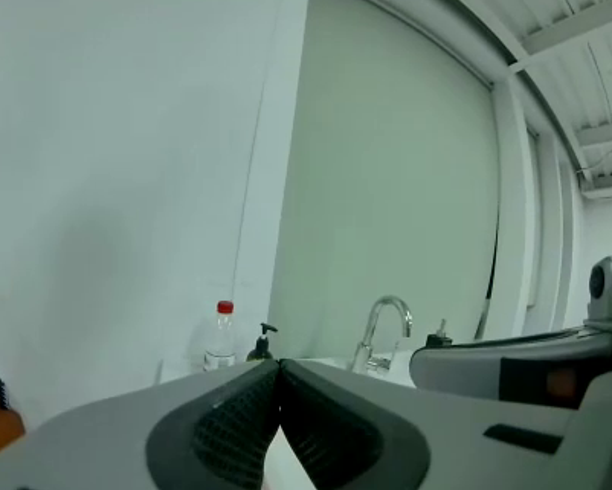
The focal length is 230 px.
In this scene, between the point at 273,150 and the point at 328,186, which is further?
the point at 328,186

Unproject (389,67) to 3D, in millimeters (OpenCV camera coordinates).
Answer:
(437, -881, 975)

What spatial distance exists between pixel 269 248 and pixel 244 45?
62.2cm

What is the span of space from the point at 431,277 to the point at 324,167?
76.1cm

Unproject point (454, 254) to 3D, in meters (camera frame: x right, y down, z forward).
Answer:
(0.813, 0.046, 1.171)

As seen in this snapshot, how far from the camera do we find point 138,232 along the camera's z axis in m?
0.466

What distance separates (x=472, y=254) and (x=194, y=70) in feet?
5.257

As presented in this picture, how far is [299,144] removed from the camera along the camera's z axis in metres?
0.785

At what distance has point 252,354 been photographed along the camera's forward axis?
0.471 metres

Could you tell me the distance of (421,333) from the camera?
108.8 centimetres

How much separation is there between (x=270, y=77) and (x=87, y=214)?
0.623 m

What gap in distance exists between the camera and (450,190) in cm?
114.9

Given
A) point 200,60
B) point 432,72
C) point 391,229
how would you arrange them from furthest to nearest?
point 432,72
point 391,229
point 200,60

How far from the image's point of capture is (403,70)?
1013 millimetres

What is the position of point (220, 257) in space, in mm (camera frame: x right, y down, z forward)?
(-209, 30, 539)

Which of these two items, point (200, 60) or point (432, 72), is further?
point (432, 72)

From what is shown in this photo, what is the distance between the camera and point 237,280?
552 millimetres

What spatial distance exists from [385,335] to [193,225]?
895mm

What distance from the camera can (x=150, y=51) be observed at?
45.1cm

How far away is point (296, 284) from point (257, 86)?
2.092 feet

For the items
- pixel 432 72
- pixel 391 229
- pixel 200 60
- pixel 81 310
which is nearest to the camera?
pixel 81 310

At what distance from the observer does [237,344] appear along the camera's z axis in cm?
55.0
